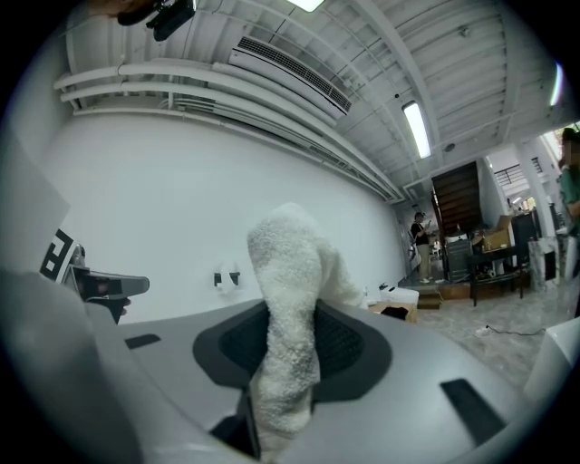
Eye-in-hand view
Q: If I'm looking through this camera, how far away is the point at column 265, row 271?
A: It's about 0.10 metres away.
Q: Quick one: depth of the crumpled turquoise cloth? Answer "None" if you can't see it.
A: None
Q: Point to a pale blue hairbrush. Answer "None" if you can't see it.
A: None
Q: So is the white cloth further from the camera than 0.2 metres, would you say? True or false? Answer "None" if you can't see it.
A: False
Q: Give me the range from the camera to the point at column 245, row 281.
A: About 0.99 metres from the camera.
